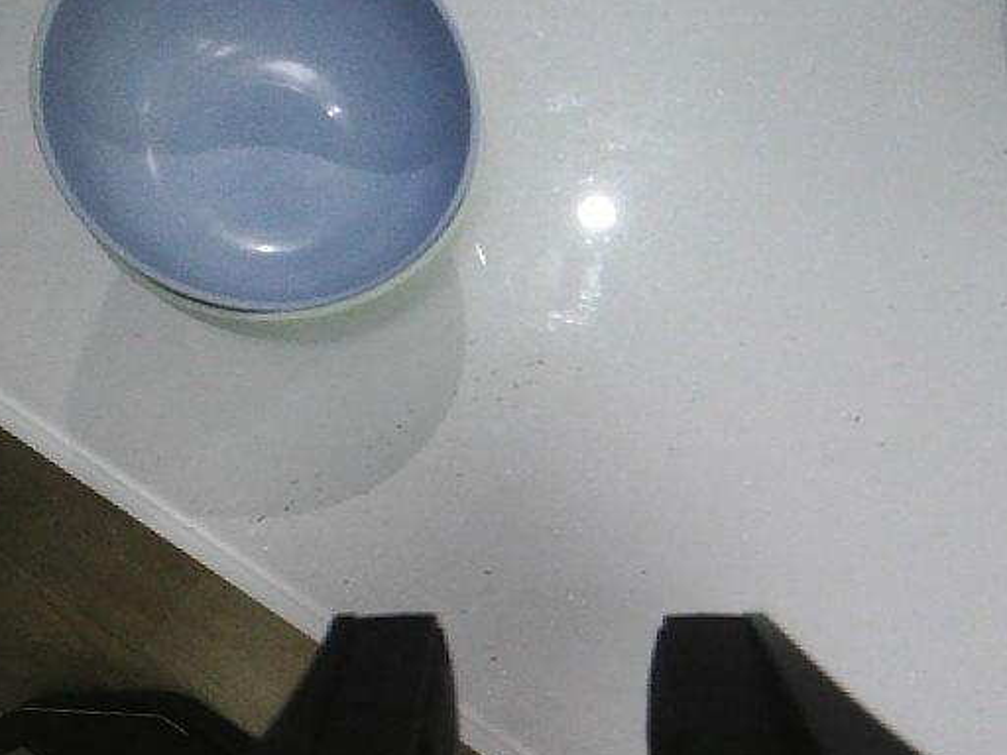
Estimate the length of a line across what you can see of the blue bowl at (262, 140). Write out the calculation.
True size: about 13.2 cm
Opposite edges: (40, 145), (474, 145)
Size in the image = 474 - 40 = 434 px
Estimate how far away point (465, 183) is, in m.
0.32
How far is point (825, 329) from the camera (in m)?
0.37
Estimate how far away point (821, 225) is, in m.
0.39
